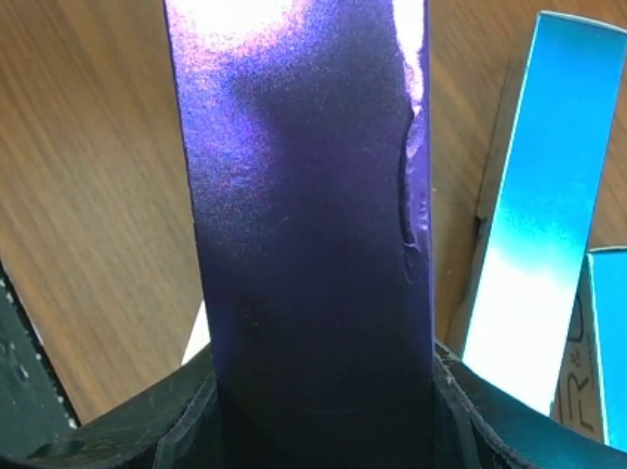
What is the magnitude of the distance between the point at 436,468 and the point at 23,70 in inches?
11.06

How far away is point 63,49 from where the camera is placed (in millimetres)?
296

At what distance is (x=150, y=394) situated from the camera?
0.322ft

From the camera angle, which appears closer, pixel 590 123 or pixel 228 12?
pixel 228 12

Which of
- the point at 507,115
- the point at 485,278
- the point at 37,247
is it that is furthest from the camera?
the point at 37,247

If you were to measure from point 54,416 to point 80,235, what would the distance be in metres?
0.086

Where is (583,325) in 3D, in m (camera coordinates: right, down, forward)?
(0.114, 0.039, 0.240)

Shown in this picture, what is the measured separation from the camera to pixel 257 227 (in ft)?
0.334

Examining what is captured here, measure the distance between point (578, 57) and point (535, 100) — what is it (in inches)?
1.04

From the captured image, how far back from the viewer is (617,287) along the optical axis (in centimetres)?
23.2

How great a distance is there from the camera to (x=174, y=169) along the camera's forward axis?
0.946ft

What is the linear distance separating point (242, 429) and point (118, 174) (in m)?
0.208

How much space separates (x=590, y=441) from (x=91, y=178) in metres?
0.264

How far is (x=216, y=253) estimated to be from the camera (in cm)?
10.3

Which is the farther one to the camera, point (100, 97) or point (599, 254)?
point (100, 97)

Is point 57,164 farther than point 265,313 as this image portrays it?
Yes

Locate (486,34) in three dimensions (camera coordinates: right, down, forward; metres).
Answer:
(0.088, -0.101, 0.297)

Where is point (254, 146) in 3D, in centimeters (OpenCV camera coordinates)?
(-1.0, -1.5, 10.0)

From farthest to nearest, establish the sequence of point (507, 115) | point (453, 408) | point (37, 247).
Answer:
1. point (37, 247)
2. point (507, 115)
3. point (453, 408)

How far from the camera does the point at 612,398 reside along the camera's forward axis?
8.91 inches

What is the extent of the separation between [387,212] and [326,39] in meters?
0.030

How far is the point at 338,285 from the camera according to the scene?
0.104 metres

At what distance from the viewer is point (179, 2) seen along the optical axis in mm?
97
